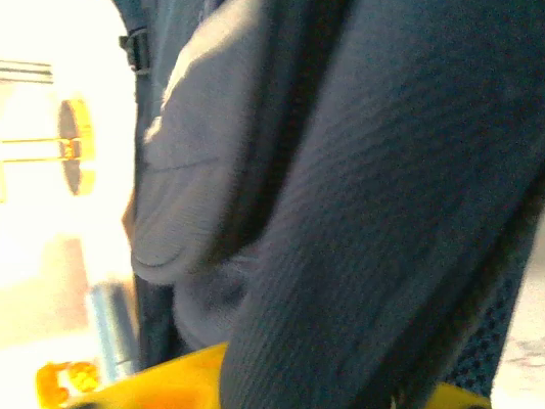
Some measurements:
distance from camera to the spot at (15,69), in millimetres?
Somewhere near 789 mm.
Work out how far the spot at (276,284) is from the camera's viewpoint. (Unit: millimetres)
It's 60 mm away.
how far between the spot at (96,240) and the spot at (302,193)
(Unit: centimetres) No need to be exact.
Roughly 68 cm in a straight line.
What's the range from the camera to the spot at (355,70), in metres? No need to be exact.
0.06 m or so.
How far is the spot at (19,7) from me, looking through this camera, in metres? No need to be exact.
It's 0.63 m away.
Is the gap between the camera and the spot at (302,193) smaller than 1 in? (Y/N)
N
